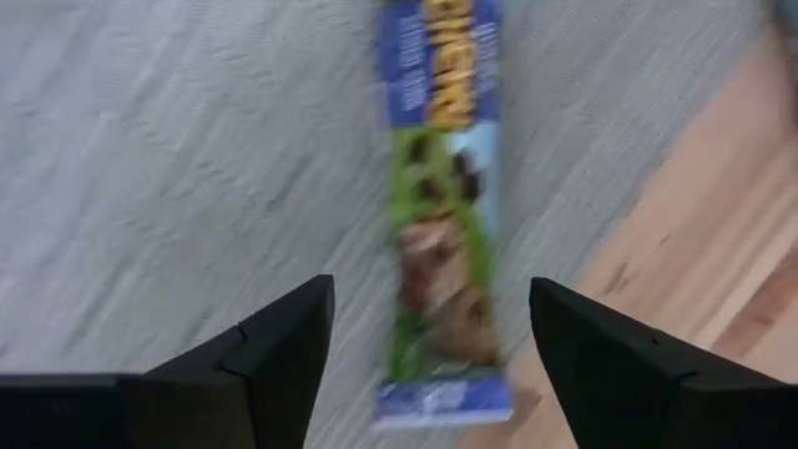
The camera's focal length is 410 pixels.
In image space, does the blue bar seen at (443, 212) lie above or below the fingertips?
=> above
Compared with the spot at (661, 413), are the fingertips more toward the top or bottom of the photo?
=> top
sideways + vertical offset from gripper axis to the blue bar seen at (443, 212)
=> 0.1cm right / 2.3cm up
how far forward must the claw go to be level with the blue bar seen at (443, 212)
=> 0.6cm
